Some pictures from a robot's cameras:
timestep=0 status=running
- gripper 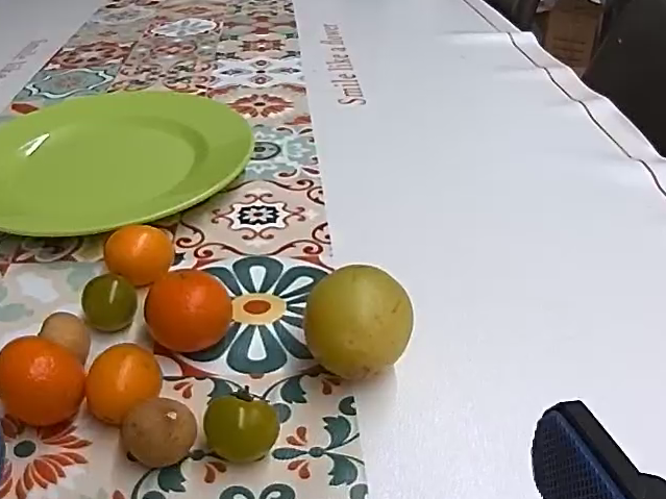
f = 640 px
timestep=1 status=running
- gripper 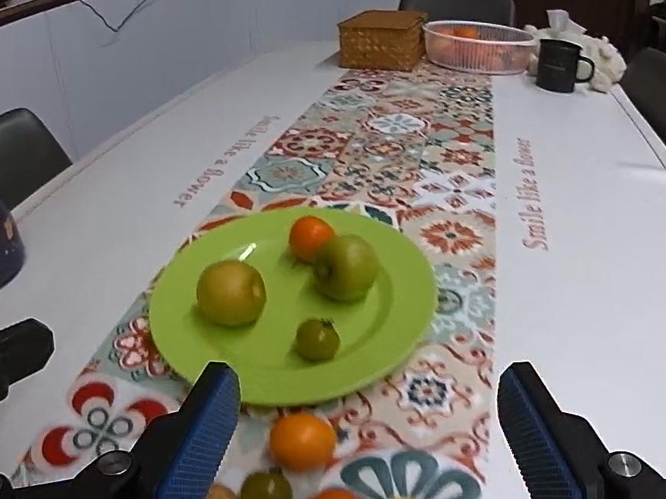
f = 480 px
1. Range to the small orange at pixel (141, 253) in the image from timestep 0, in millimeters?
I'd estimate 333 mm.
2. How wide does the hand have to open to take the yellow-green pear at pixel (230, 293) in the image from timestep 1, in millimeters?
50 mm, roughly.
